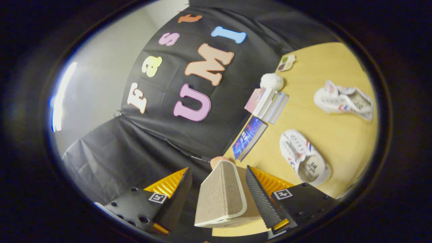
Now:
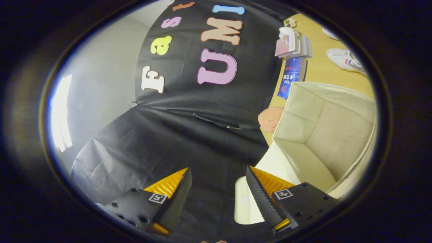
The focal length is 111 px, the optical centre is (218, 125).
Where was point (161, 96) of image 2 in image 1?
[142, 115]
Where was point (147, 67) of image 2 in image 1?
[136, 84]
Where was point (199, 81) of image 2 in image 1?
[175, 114]
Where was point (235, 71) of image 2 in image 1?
[207, 112]
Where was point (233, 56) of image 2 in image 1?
[209, 96]
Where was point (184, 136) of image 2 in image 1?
[153, 158]
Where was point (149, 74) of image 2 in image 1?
[135, 92]
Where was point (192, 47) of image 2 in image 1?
[176, 77]
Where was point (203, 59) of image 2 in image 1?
[181, 94]
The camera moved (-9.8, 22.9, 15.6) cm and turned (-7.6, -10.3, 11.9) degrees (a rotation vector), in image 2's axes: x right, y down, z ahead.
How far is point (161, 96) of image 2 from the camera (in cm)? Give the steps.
In image 1: (142, 115)
Lens distortion: too large to triangulate
Depth ≈ 95.6 cm
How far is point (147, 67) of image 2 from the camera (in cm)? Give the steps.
In image 1: (136, 84)
Lens distortion: too large to triangulate
Depth ≈ 79.0 cm
